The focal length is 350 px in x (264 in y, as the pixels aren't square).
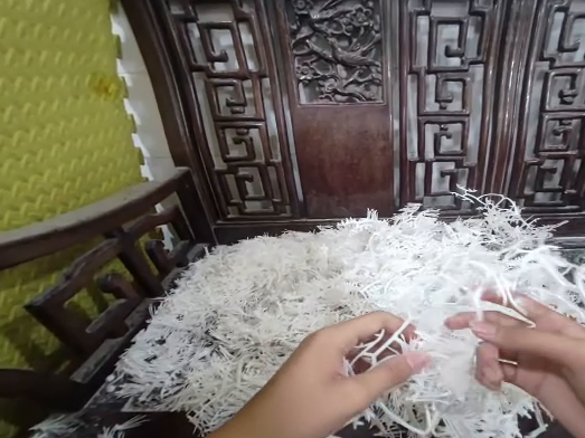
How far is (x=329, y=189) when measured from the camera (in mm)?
700

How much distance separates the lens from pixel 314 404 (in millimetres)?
191

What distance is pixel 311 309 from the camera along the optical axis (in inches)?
20.29

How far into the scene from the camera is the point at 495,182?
620 mm

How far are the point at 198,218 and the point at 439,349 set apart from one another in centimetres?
64.2

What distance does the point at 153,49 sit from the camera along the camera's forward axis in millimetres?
654

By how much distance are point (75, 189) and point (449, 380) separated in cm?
63.0

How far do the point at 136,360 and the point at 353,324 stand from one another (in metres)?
0.398

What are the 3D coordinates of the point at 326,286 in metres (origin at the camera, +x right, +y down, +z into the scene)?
(0.054, 0.141, 0.548)

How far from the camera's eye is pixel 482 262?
20.30 inches

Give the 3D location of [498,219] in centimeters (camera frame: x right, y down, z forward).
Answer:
(39.0, -0.2, 60.3)

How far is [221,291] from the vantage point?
24.36 inches

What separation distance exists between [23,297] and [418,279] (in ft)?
1.746

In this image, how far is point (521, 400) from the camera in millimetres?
235

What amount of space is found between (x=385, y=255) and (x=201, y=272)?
330 mm

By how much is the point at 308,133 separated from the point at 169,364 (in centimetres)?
52.1

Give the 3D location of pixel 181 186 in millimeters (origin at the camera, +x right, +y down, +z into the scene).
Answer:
(-194, -77, 719)

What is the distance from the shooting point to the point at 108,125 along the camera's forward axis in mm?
697
